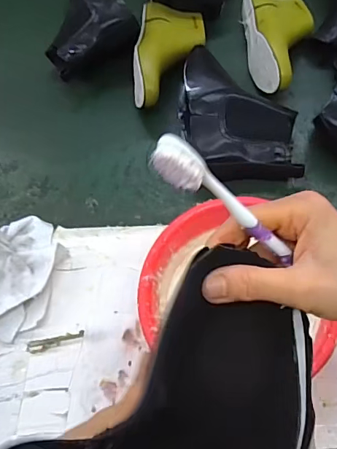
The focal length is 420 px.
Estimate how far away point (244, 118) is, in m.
0.569
